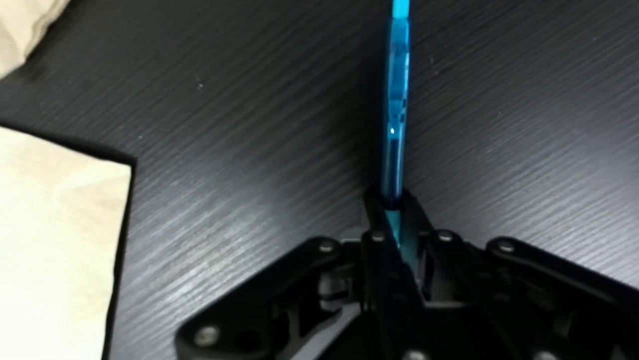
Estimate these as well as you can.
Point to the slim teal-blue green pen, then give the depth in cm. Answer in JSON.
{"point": [398, 74], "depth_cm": 15}

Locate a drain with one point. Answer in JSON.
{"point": null}

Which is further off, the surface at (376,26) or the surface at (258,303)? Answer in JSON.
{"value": "surface at (376,26)"}

